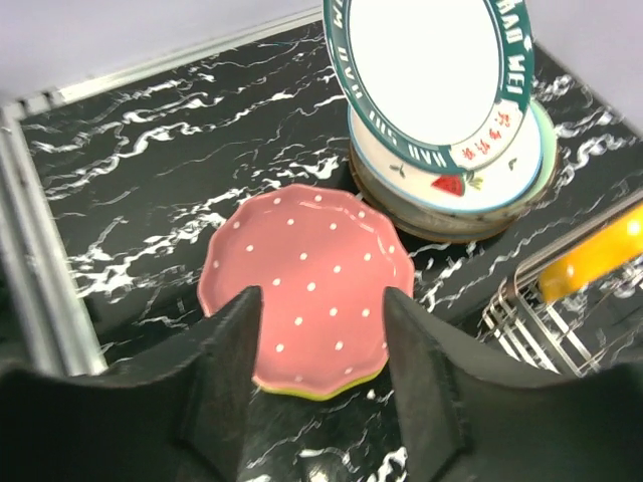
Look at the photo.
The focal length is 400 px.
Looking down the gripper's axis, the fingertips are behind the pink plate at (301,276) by 13.8 cm.
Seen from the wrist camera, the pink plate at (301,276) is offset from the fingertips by 2.0 cm left.
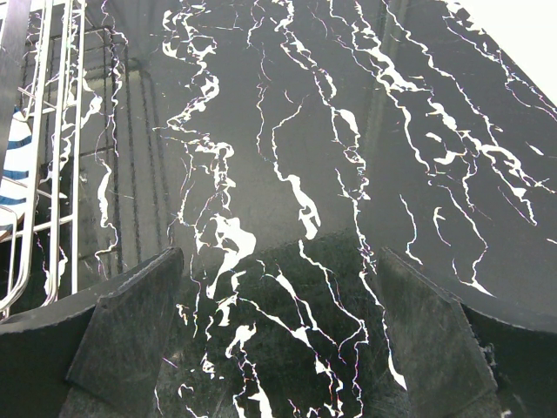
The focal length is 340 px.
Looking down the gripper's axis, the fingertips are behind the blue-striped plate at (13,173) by 9.7 cm.
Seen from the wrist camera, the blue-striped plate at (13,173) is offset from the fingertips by 19.1 cm left.
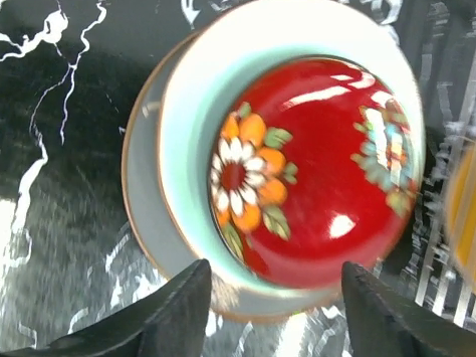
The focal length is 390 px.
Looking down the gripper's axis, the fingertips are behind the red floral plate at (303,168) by 12.2 cm.
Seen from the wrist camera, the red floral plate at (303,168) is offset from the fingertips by 1.4 cm right.
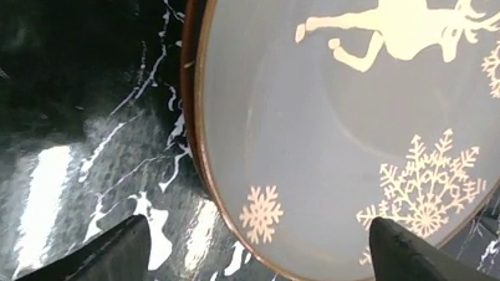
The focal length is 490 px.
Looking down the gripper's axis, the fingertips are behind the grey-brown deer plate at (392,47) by 9.5 cm.
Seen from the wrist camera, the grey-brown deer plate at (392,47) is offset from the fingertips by 5.5 cm right.
